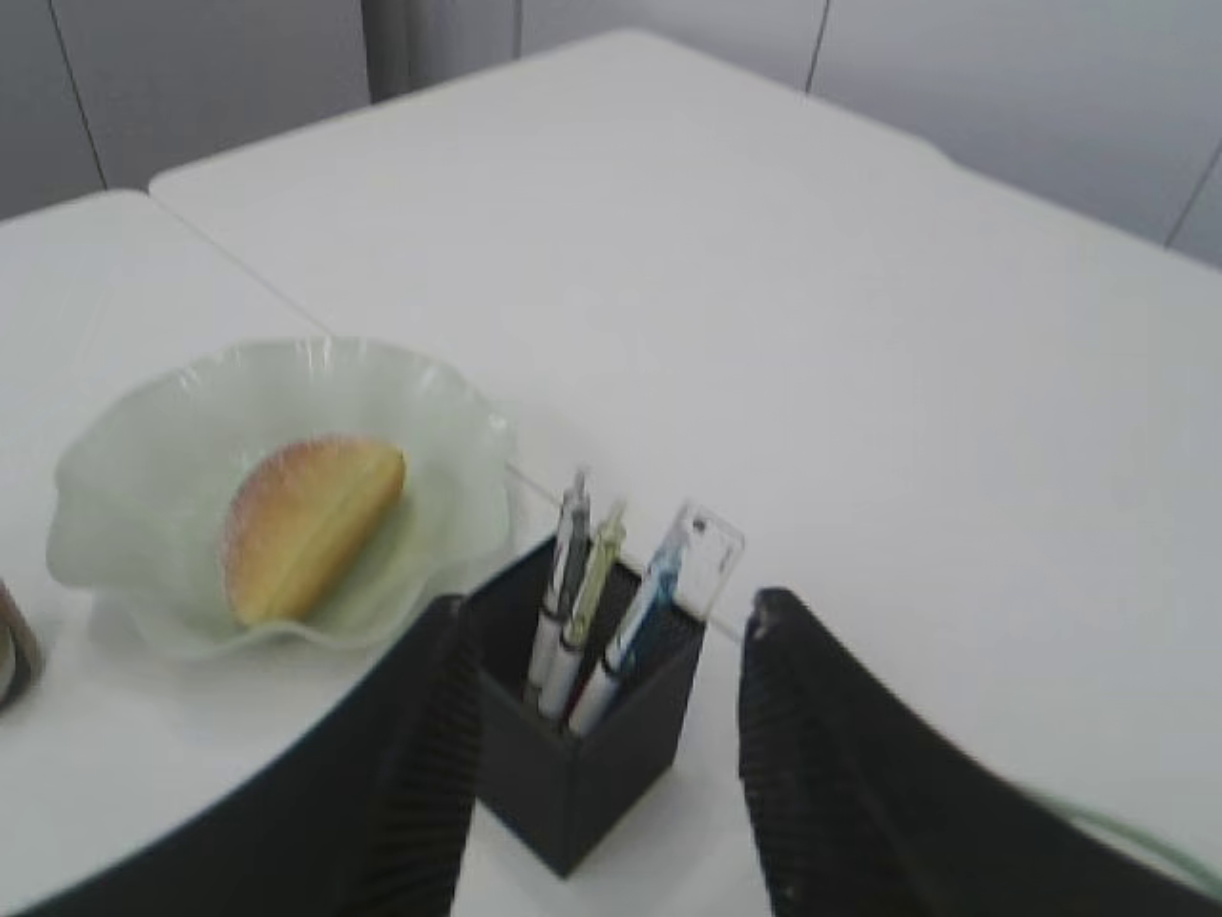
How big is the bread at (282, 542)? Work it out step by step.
Actual span: about 10.2 cm
Edges: (233, 611), (359, 438)
Apparent span = sqrt((359 - 233)^2 + (611 - 438)^2) = 214 px
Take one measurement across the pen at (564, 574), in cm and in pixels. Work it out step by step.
Actual span: about 8.7 cm
Edges: (543, 682), (585, 472)
Apparent span = sqrt((585 - 543)^2 + (682 - 472)^2) = 214 px
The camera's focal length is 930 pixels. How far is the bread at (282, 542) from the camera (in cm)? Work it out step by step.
Depth = focal length * actual span / apparent span = 930 * 10.2 / 214 = 44.3 cm
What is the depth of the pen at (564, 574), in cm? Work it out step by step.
Depth = focal length * actual span / apparent span = 930 * 8.7 / 214 = 37.8 cm
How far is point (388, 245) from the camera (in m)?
0.72
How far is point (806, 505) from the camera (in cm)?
54.1
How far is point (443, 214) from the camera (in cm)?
76.5
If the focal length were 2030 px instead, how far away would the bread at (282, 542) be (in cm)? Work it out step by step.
Depth = focal length * actual span / apparent span = 2030 * 10.2 / 214 = 96.8 cm
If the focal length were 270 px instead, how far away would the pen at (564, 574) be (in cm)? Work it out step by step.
Depth = focal length * actual span / apparent span = 270 * 8.7 / 214 = 11.0 cm
